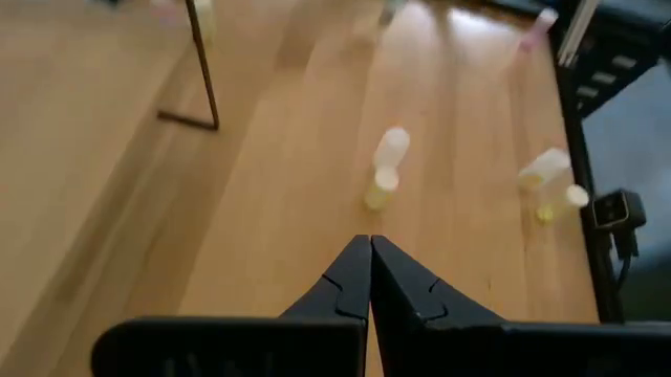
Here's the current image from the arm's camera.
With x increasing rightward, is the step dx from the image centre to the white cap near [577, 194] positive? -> yes
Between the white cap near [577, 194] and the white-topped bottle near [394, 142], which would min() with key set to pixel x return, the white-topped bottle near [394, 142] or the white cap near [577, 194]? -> the white-topped bottle
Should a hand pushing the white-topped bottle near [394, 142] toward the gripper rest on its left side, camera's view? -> no
